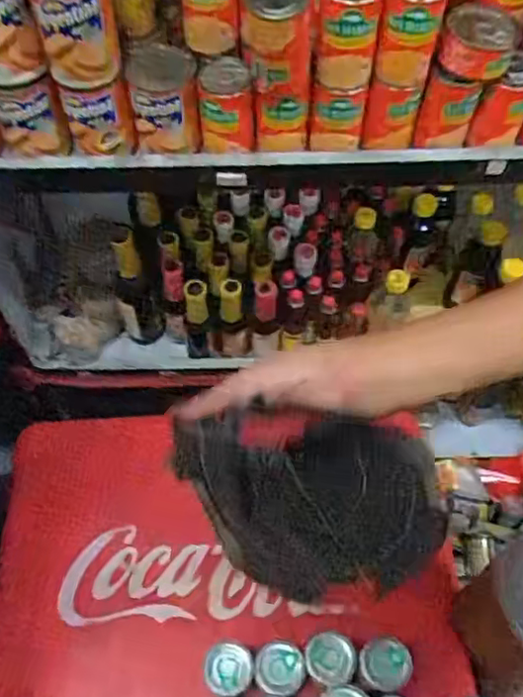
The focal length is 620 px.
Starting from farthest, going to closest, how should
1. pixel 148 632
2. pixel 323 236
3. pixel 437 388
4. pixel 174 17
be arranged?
1. pixel 323 236
2. pixel 148 632
3. pixel 174 17
4. pixel 437 388

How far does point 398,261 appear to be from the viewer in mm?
945

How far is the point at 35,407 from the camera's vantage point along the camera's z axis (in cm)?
100.5

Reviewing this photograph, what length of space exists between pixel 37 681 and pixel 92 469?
0.868 feet

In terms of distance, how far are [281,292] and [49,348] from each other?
39.1 cm

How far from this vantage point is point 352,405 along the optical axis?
364 mm

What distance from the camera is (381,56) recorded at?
555 millimetres

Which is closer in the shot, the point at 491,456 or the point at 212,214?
the point at 212,214

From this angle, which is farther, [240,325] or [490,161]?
[240,325]

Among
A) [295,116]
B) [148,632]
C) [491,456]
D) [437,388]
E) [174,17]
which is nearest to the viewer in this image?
[437,388]

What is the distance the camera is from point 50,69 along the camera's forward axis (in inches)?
22.35

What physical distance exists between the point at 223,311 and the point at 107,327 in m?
0.214

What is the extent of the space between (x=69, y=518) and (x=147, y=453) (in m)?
0.132

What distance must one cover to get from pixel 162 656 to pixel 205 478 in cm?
52.0

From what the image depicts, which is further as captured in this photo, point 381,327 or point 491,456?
point 491,456

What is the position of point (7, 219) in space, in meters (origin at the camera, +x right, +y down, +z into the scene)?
(-0.363, -0.184, 0.884)

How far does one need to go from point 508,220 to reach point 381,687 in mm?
648

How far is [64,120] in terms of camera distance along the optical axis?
60.3cm

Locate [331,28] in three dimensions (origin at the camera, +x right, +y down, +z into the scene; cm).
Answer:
(5.9, -27.1, 53.9)

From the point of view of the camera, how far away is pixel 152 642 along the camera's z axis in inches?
28.88

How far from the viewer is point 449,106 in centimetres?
60.1

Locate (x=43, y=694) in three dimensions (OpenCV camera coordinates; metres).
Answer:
(-0.249, 0.396, 0.690)

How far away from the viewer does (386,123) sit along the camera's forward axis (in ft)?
2.028
